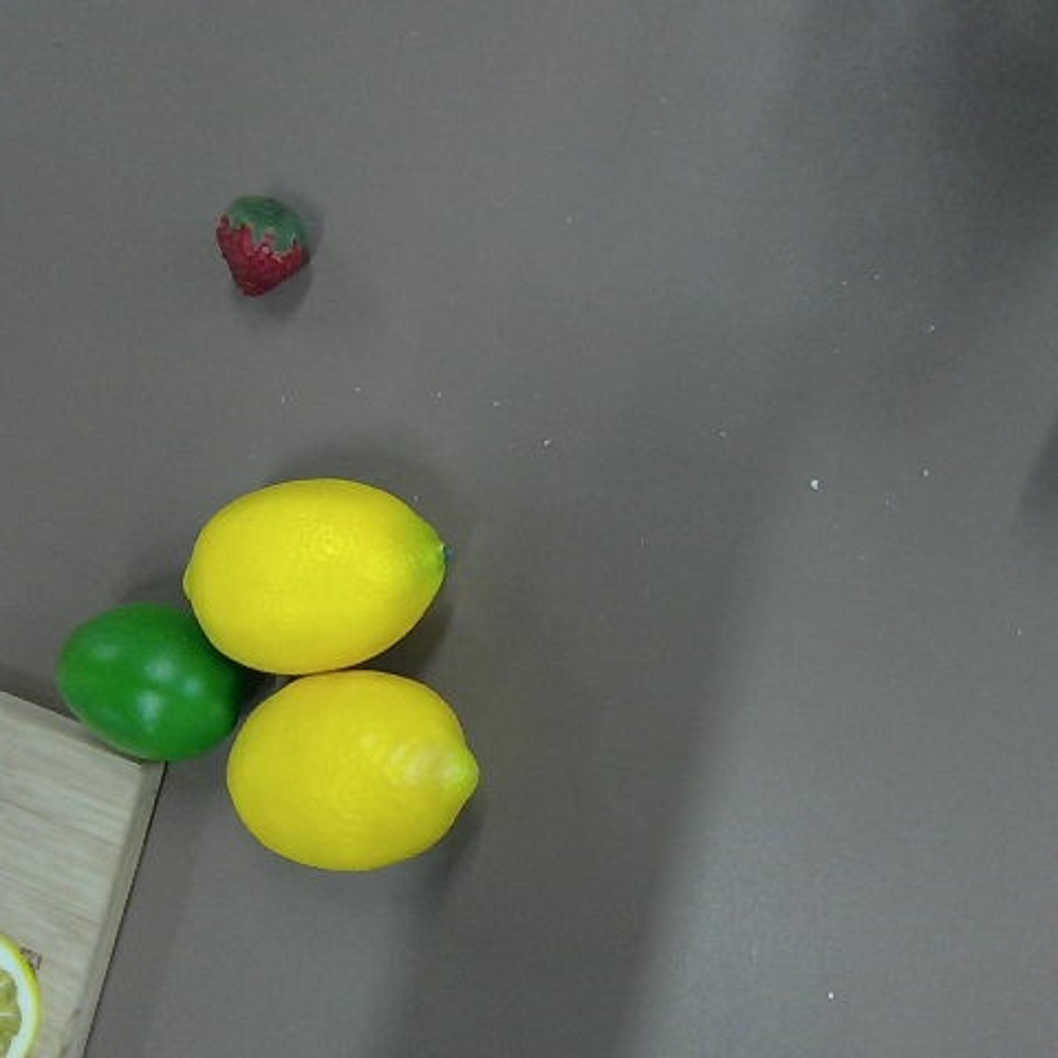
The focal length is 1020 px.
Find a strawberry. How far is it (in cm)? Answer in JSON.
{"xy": [261, 232], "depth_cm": 37.0}
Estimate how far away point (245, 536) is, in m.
0.334
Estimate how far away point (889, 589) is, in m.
0.350
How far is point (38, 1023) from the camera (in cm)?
38.8
